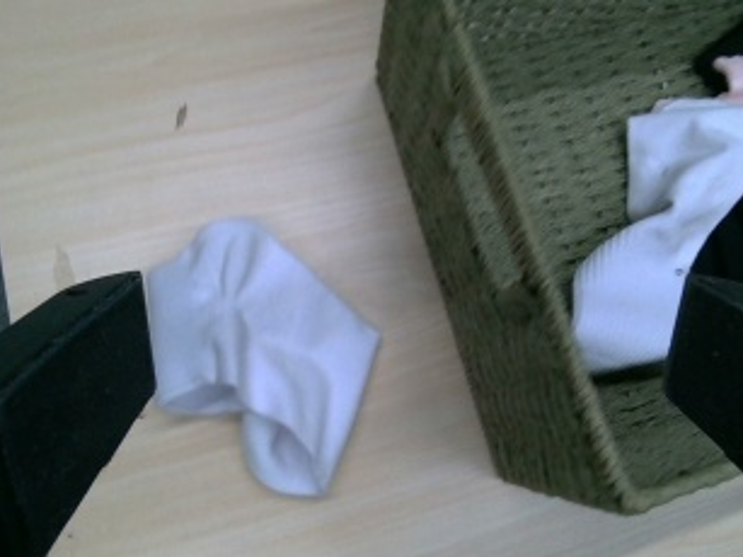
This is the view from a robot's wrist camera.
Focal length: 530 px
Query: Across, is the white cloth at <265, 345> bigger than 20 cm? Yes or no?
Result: no
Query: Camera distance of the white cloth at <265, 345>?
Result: Close to 27.1 cm.
